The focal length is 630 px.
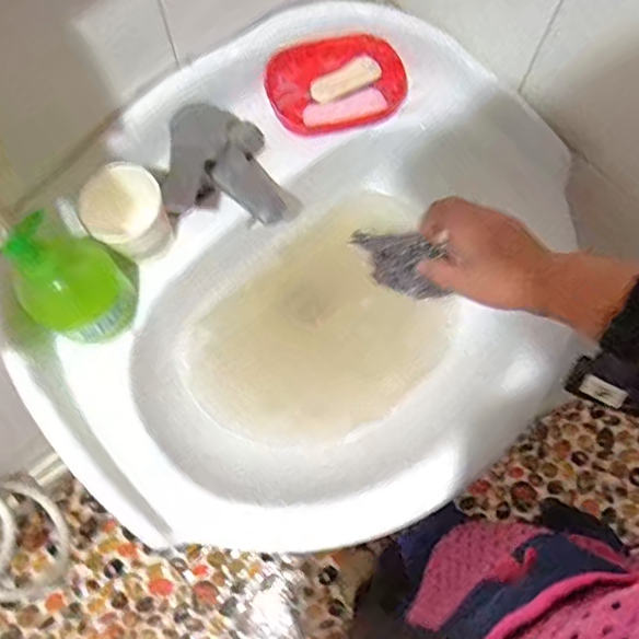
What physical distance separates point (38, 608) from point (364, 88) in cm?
111.6

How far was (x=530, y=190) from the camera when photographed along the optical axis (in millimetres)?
646

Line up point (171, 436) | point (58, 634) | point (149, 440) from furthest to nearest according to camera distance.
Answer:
point (58, 634) > point (171, 436) > point (149, 440)

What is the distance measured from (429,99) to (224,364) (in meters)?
0.362

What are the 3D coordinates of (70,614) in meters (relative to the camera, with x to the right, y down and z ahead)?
(-0.476, 0.564, 1.201)

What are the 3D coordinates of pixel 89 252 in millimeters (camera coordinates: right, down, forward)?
(-198, -58, 540)

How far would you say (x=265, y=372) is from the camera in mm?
694

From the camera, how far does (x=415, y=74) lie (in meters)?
0.667

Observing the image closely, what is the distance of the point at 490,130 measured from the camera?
0.637 m

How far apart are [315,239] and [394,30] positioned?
23.3 centimetres

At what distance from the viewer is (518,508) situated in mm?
1290

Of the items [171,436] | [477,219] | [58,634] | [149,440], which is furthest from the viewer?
[58,634]

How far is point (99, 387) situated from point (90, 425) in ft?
0.118

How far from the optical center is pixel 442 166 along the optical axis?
675mm

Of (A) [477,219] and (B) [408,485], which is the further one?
(B) [408,485]

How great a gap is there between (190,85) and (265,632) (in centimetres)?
103.6

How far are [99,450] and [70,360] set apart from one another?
8.8 centimetres

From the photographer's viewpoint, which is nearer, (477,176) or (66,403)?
(66,403)

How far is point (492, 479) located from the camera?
1313 mm

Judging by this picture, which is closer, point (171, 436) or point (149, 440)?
point (149, 440)

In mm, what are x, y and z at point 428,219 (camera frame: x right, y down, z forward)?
(96, -88, 553)

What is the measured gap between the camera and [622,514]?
4.277 feet

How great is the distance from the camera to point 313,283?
27.83 inches
